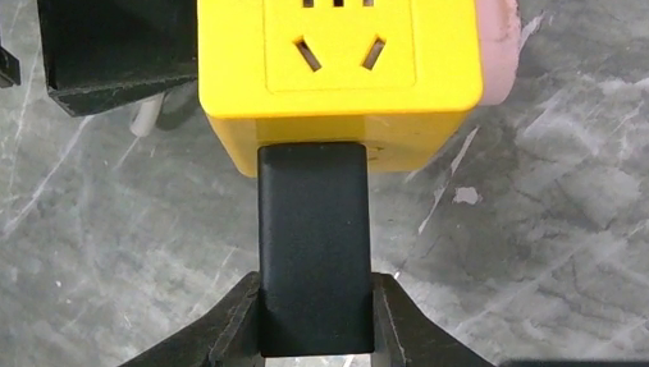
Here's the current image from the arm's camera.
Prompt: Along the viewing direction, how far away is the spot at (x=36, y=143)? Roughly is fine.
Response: Roughly 290 mm from the viewpoint.

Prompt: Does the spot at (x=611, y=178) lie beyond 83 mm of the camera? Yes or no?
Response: Yes.

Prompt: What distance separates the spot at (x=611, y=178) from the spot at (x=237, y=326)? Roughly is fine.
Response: About 127 mm, straight-line.

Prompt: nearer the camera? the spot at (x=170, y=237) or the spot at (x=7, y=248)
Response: The nearer one is the spot at (x=170, y=237).

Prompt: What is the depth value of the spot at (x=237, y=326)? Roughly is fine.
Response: It's 107 mm away.

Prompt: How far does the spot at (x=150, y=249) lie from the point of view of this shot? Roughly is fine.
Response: I'd say 254 mm.

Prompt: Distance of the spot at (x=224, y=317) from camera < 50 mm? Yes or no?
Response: No.

